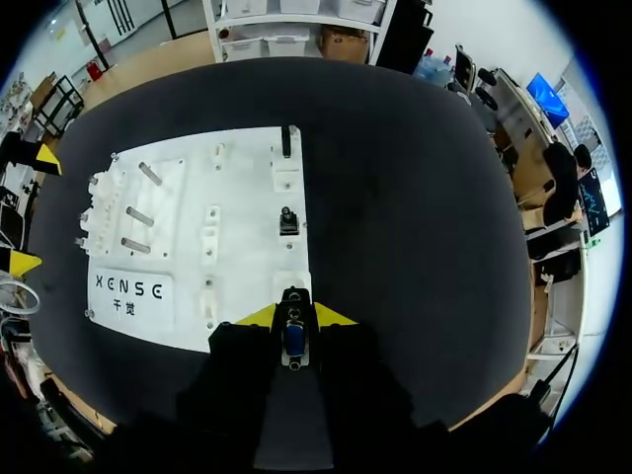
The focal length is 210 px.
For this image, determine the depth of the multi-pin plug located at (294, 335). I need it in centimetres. It's about 9 cm away.
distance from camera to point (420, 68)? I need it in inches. Point (420, 68) sits about 43 in away.
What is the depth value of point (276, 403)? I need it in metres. About 0.15 m from the camera.
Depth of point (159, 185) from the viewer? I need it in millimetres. 198 mm.
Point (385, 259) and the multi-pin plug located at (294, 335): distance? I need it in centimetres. I'd say 15 cm.
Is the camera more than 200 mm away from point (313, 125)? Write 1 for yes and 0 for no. 1
